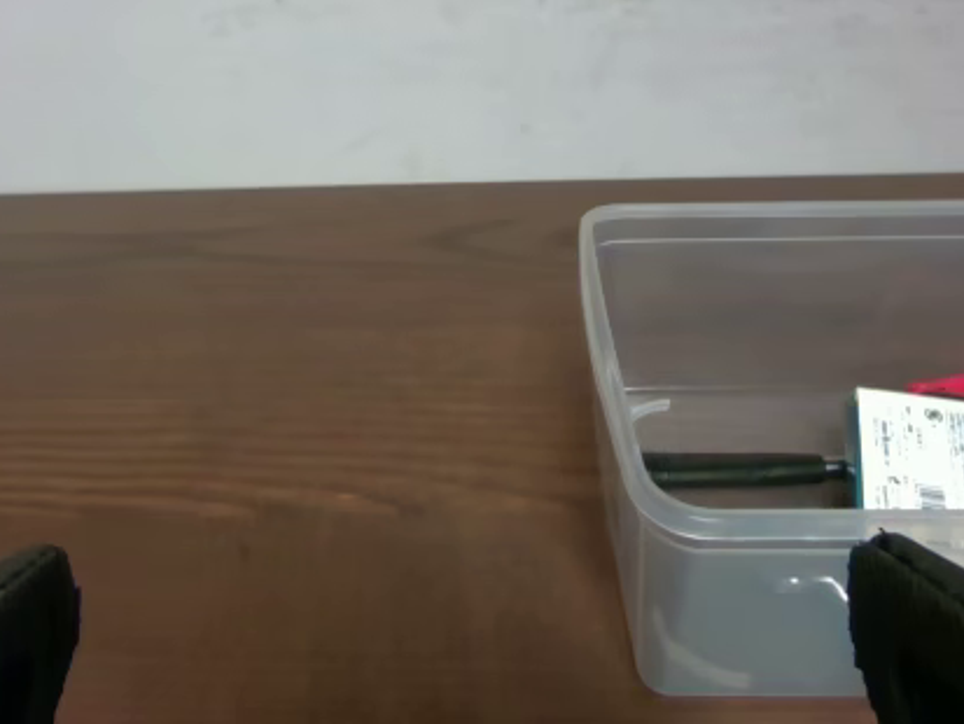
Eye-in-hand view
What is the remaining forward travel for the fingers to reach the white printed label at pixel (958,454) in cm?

The approach depth from the fingertips to the white printed label at pixel (958,454) is about 16.4 centimetres.

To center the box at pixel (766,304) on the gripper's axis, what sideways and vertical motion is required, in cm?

The alignment correction needed for the box at pixel (766,304) in the tool frame is 13.6 centimetres right and 9.1 centimetres down.

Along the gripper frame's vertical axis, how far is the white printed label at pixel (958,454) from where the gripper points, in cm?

The TCP, moving up or down in the end effector's frame to center on the white printed label at pixel (958,454), needs to go 10.6 centimetres down.

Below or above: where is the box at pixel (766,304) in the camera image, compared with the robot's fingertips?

In the camera image, the box at pixel (766,304) is above the robot's fingertips.

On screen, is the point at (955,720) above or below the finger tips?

The point at (955,720) appears below the finger tips in the image.

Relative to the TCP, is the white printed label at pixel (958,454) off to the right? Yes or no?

yes

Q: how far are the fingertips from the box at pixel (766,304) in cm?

Measured at the fingertips, my distance to the box at pixel (766,304) is 31.0 centimetres.

